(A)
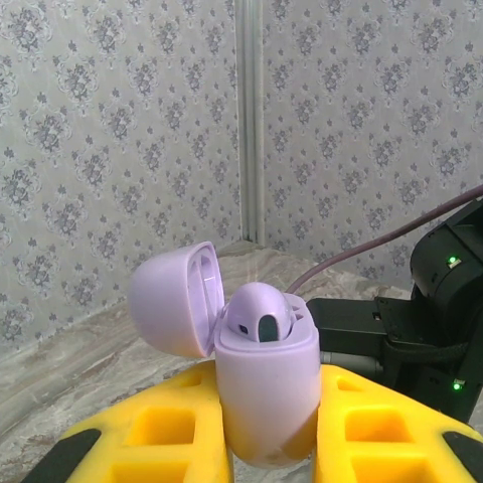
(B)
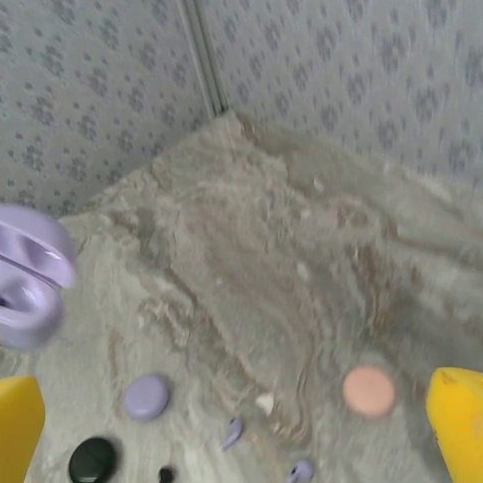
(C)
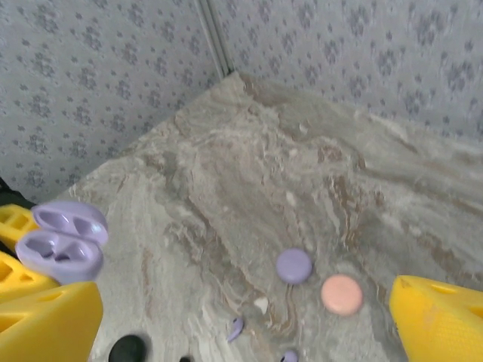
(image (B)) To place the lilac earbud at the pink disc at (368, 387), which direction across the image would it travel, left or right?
right
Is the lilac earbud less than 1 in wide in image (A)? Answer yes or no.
yes
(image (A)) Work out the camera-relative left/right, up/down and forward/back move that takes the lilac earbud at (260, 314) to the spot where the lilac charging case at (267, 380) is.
0.0 in to the right, then 0.4 in down, then 0.1 in back
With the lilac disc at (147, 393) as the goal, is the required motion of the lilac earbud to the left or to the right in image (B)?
left
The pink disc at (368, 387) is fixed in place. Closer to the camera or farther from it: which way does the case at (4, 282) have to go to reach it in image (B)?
farther
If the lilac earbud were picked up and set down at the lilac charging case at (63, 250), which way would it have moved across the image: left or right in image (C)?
left
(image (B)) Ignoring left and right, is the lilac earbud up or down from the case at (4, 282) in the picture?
down
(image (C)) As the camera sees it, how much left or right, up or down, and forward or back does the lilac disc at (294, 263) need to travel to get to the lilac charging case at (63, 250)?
7.0 in to the left, then 2.8 in up, then 8.9 in back
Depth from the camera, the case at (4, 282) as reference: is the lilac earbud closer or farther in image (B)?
farther
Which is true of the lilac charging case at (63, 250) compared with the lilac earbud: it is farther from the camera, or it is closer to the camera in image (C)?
closer
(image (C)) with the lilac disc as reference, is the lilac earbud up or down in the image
down
